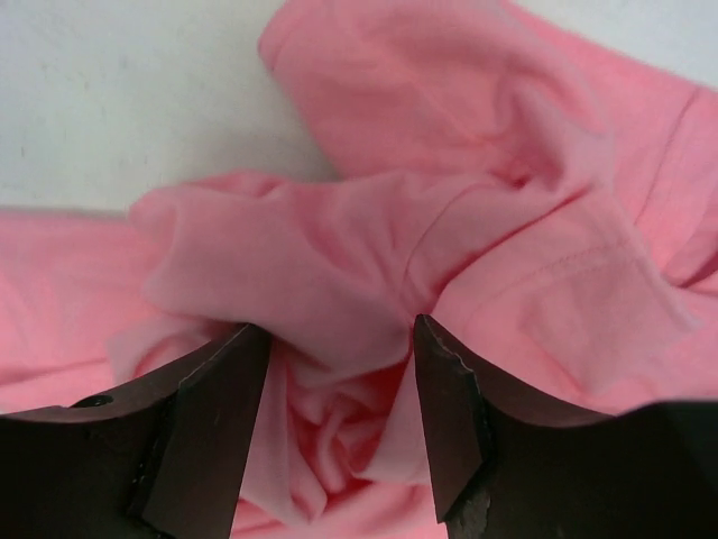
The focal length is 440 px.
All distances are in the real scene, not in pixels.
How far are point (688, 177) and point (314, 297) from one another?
0.16 meters

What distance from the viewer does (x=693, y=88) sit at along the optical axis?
173mm

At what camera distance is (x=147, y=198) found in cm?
15.1

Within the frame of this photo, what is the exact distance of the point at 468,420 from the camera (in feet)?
0.27

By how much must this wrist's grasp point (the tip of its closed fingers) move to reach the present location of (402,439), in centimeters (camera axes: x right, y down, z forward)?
(2.1, 4.1, 0.5)

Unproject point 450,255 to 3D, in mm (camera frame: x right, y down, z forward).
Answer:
(30, -7, 145)

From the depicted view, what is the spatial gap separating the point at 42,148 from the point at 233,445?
16.4 centimetres

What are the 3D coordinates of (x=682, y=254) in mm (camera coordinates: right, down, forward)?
(140, -10, 188)

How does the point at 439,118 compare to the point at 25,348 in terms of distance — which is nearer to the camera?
the point at 439,118

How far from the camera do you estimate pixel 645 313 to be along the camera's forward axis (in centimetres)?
13.8

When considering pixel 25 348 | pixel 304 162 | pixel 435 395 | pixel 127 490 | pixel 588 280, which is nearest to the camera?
pixel 127 490

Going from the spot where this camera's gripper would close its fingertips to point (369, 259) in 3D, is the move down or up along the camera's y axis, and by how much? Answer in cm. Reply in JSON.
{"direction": "up", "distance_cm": 2.2}

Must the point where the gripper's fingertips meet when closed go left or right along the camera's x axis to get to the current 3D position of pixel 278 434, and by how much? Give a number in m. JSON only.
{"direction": "left", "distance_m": 0.023}

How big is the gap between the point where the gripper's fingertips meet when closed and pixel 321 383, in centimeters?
2.5

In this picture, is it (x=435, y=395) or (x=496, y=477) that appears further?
(x=435, y=395)

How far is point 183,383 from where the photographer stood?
8.8 centimetres

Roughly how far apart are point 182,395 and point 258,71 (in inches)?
5.67

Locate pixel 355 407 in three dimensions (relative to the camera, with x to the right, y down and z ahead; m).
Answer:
(-0.002, 0.050, 0.170)

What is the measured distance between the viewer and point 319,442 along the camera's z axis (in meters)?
0.17

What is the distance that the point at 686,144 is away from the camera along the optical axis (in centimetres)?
17.8

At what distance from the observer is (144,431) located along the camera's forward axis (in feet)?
0.21

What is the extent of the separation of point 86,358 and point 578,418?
0.720ft

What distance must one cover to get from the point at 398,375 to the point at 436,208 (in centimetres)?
6.5

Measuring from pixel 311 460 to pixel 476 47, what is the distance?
0.522ft

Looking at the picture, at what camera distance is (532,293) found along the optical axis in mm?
146

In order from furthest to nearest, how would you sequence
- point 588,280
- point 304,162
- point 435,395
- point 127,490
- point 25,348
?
point 25,348 → point 304,162 → point 588,280 → point 435,395 → point 127,490
